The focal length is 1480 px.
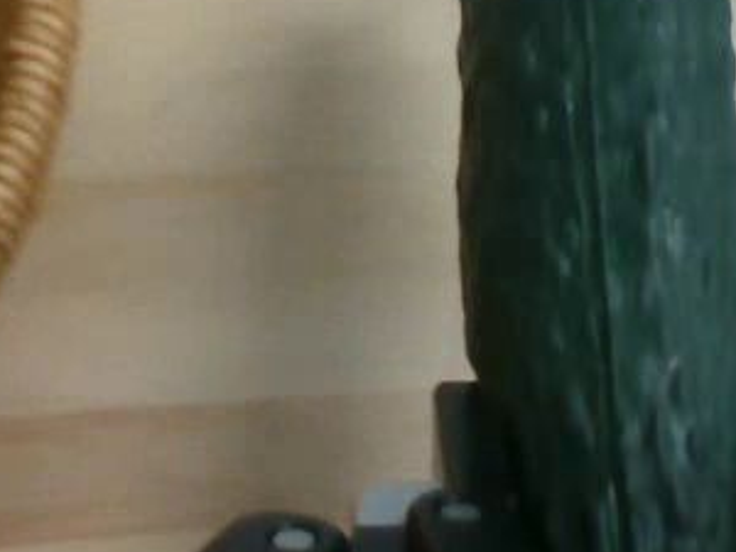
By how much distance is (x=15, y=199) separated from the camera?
0.709 feet

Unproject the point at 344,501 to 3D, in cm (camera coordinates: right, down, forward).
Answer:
(-0.4, 4.3, 28.5)

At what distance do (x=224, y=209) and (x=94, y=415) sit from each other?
0.049 m

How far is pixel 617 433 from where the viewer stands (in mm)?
148

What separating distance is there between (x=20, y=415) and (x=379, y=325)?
7.1 centimetres

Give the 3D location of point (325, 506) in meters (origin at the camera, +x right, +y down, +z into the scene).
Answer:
(-0.008, 0.044, 0.284)

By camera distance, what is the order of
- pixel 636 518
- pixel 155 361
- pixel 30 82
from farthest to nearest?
1. pixel 155 361
2. pixel 30 82
3. pixel 636 518

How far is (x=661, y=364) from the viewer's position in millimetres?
149

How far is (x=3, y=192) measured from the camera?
0.215m

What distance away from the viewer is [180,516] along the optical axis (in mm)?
281

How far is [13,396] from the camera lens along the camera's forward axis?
286 mm

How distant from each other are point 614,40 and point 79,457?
163 millimetres

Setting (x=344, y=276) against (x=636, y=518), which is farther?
(x=344, y=276)

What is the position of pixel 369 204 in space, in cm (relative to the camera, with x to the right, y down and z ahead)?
(0.0, -1.5, 30.4)

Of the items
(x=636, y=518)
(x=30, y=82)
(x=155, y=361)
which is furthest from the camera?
(x=155, y=361)

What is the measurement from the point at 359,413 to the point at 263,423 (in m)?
0.019

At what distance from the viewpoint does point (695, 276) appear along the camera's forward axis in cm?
15.3

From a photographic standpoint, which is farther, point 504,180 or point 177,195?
point 177,195

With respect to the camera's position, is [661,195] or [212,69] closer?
[661,195]

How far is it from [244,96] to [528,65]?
15.8 cm

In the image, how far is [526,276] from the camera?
15.5 cm

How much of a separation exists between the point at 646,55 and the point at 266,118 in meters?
0.161

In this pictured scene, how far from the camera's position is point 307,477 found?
285 millimetres
